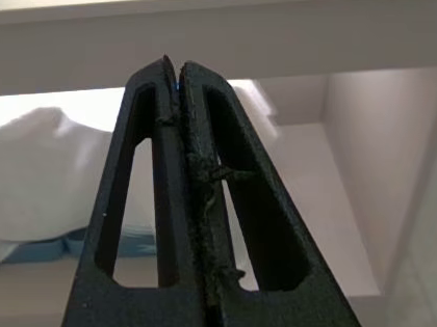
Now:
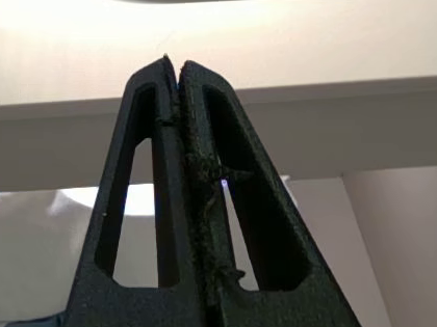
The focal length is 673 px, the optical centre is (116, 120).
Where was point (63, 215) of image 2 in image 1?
[69, 136]
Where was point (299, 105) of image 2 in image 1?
[267, 7]
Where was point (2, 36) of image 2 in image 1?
out of view
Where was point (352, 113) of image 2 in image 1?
[311, 15]
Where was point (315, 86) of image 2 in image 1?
out of view
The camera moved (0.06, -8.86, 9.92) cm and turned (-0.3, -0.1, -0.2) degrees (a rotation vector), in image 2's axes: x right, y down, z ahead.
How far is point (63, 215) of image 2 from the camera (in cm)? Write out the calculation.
In image 1: (69, 136)
Lens distortion: small
Without the rotation = (69, 136) rotated by (0.3, 0.1, 0.2) degrees = (70, 132)
Disparity in y = 132 - 215 = -83 px
Pixels from centre = 132 - 120 = 12 px
Depth = (focal length × move down - pixels from centre × move ahead) / disparity = (673 × (-8.86) - 12 × 9.92) / (-83) = (-5962.78 - 119.04) / (-83) = -6081.82 / (-83) = 73.3 cm
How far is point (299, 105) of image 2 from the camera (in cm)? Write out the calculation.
In image 1: (267, 7)
Lens distortion: small
Without the rotation = (267, 7) rotated by (0.3, 0.1, 0.2) degrees = (269, 4)
Disparity in y = 4 - 105 = -101 px
Pixels from centre = 4 - 120 = -116 px
Depth = (focal length × move down - pixels from centre × move ahead) / disparity = (673 × (-8.86) - (-116) × 9.92) / (-101) = (-5962.78 - (-1150.72)) / (-101) = -4812.06 / (-101) = 47.6 cm
